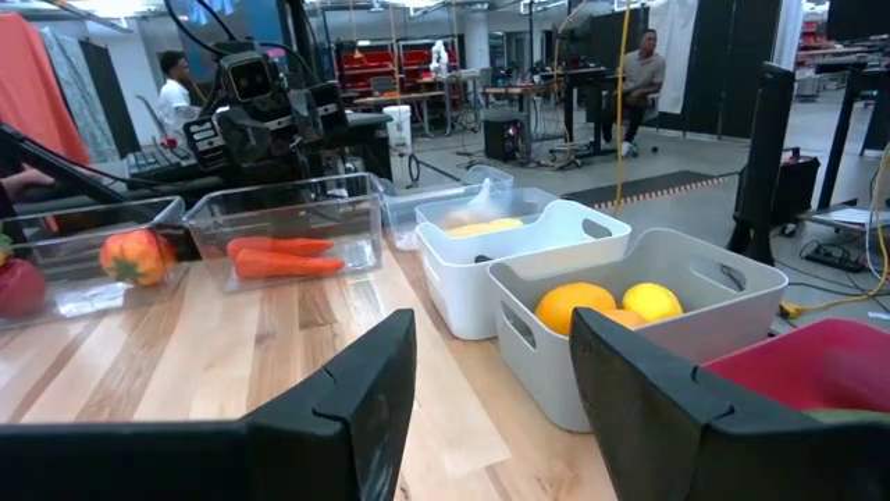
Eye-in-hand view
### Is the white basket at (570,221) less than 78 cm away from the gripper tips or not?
yes

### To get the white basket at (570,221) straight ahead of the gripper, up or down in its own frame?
down

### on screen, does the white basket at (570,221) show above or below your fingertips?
above

